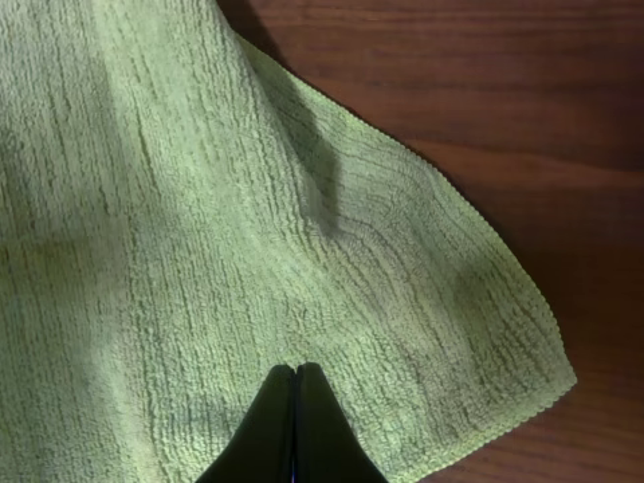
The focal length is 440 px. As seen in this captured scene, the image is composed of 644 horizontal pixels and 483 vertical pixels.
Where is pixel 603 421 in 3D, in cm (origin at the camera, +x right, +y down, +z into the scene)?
(10.4, 6.7, 16.7)

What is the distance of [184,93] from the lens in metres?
0.19

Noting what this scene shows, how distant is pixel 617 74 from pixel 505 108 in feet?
0.16

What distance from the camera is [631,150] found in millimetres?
186

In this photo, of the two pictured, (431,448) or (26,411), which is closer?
(431,448)

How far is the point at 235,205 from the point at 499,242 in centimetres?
10.8

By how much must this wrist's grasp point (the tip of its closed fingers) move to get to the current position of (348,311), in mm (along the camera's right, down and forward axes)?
(16, -7, 77)

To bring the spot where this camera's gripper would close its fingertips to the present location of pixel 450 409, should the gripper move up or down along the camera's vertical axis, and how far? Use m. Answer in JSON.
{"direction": "down", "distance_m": 0.029}

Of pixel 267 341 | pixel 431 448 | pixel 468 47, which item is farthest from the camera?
pixel 468 47

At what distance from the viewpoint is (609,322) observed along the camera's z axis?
0.569ft

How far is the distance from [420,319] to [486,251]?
38mm

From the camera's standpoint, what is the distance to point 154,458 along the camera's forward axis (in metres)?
0.18

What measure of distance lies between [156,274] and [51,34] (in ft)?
0.48

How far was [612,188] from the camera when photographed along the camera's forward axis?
0.18 metres

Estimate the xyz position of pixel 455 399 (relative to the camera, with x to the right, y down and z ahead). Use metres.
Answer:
(0.050, 0.059, 0.167)

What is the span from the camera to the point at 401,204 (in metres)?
0.18

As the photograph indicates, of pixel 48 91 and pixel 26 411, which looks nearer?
pixel 26 411

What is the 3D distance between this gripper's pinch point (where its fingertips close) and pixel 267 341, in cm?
9.2

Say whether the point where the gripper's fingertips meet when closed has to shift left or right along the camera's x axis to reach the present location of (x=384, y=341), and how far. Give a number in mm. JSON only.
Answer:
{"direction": "right", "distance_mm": 31}

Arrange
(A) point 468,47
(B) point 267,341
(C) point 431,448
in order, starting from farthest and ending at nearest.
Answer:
(A) point 468,47, (B) point 267,341, (C) point 431,448

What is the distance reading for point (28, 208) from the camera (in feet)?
0.68

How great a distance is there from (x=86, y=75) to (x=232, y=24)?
3.26 inches

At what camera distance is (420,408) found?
0.17 m

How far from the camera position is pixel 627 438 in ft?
0.54

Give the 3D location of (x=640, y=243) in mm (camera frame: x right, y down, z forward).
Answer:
(125, 1, 178)

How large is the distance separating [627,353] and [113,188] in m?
0.23

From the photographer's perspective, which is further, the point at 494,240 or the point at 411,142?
the point at 411,142
